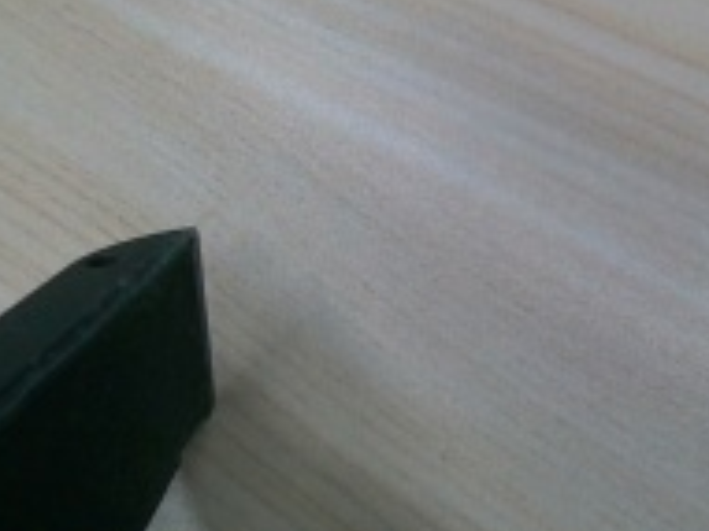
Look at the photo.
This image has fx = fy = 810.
What distance is the spot at pixel <484, 98> from the camera at?
A) 6 cm
B) 11 cm
C) 41 cm
D) 22 cm
B
Which one's nearer, the spot at pixel <139, 358> or the spot at pixel <24, 1>?
A) the spot at pixel <24, 1>
B) the spot at pixel <139, 358>
B
Where along the depth axis is the spot at pixel <343, 68>, counting from the camera?
A) 12 cm
B) 6 cm
C) 23 cm
A
How far is the spot at pixel <373, 68> from me, looking through this camera?
A) 12 cm
B) 6 cm
C) 3 cm
A
What's the distance to the spot at pixel <599, 76> from the camera position?
A) 11 cm
B) 6 cm
C) 20 cm
A
What's the distance to the spot at pixel <224, 42> from the camera position?
A) 23 cm
B) 13 cm
B
What's the spatial distance between the spot at pixel <224, 42> and the spot at pixel <24, 1>?
A) 3 cm
B) 2 cm
A
Find the distance between the spot at pixel <139, 358> and the spot at pixel <373, 68>.
A) 6 cm
B) 10 cm
A
